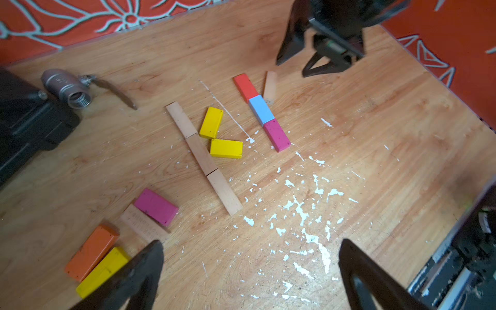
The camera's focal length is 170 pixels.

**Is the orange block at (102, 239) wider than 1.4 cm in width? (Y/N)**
Y

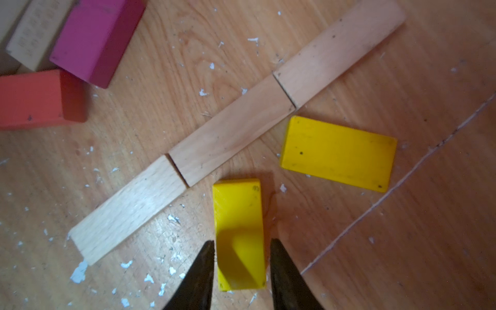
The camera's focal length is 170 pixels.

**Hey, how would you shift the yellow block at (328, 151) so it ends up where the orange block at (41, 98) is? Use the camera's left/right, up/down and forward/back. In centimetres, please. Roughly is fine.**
Left by 17 cm, then up by 3 cm, then forward by 1 cm

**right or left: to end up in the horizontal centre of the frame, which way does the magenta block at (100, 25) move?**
Right

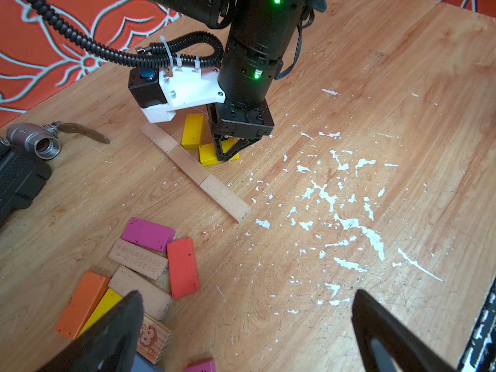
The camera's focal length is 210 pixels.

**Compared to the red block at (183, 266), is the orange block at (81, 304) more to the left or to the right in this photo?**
Left

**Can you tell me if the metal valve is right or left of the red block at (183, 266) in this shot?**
Left

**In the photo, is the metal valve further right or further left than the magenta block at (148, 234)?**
Left

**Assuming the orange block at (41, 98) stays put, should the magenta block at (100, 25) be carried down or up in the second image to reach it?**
Down

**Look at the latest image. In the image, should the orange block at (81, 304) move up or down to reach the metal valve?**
Up

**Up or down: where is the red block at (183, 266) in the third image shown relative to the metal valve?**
Down

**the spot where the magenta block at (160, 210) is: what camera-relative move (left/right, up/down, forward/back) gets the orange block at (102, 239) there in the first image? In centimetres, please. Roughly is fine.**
Right by 7 cm, then up by 3 cm, then forward by 2 cm

